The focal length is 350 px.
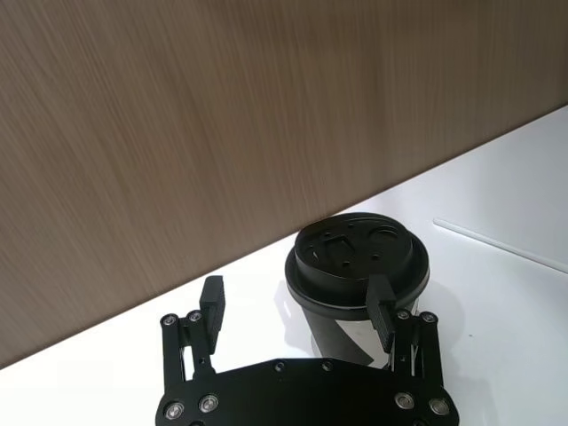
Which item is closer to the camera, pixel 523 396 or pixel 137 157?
pixel 523 396

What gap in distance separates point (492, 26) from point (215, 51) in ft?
1.088

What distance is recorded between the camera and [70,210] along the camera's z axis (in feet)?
0.991

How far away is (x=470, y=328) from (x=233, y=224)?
0.242 m

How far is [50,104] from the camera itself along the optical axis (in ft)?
0.847

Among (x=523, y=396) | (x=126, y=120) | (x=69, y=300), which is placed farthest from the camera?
(x=69, y=300)

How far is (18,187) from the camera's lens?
0.277 m

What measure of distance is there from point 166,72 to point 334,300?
22.4cm

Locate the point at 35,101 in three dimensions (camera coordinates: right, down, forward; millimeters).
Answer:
(-183, -85, 254)

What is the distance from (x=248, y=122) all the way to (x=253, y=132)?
0.011m

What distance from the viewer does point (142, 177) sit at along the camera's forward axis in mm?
314

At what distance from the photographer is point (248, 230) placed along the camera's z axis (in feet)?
1.287

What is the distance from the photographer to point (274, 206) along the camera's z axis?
39.1cm

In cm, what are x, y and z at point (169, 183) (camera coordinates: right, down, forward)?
(-10.7, -3.2, 32.7)

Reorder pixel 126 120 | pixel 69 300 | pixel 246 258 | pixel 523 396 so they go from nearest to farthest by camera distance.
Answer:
pixel 523 396 < pixel 126 120 < pixel 69 300 < pixel 246 258

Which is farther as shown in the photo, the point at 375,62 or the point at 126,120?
the point at 375,62

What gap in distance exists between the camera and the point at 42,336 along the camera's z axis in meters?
0.359

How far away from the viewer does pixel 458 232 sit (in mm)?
380

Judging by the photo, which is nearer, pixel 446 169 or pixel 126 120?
pixel 126 120

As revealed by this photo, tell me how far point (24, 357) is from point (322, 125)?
38.7 cm

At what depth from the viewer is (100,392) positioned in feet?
1.017

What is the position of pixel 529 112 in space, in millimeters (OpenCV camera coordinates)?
(364, -156, 515)

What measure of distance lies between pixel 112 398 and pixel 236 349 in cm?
11.4
